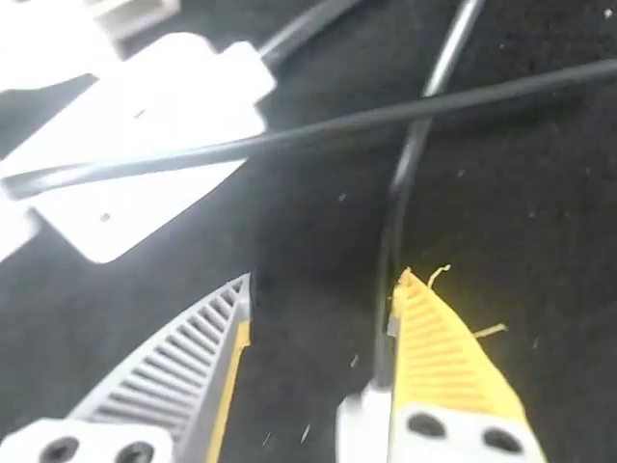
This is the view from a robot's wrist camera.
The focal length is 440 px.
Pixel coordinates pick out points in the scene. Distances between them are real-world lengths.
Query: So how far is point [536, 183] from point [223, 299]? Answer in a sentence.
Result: The segment joining point [536, 183] and point [223, 299] has a length of 9.2 centimetres.
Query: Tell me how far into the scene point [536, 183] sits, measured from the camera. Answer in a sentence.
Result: Looking through the camera, point [536, 183] is about 12.4 centimetres away.
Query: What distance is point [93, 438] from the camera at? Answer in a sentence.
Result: In camera coordinates, point [93, 438] has a depth of 6.9 centimetres.
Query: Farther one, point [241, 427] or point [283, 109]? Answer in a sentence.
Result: Depth comparison of point [241, 427] and point [283, 109]: the farther is point [241, 427].
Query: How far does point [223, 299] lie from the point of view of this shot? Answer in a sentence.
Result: The photo places point [223, 299] at a depth of 11.2 centimetres.
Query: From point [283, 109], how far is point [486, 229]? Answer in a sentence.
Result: Point [283, 109] and point [486, 229] sit about 6.8 centimetres from each other.
